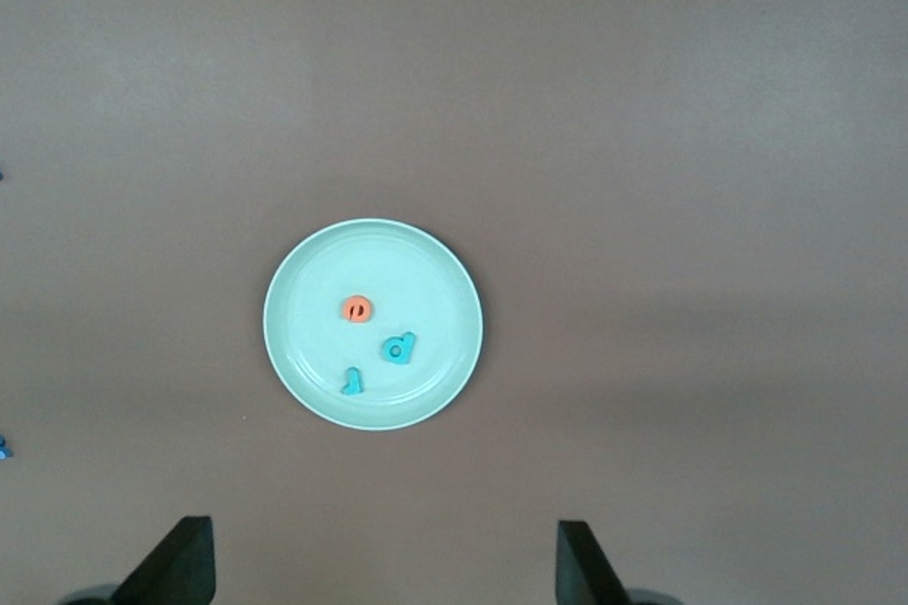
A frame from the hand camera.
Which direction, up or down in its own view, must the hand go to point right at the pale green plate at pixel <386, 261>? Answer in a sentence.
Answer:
Pointing the TCP at the pale green plate at pixel <386, 261> means moving it in the image up.
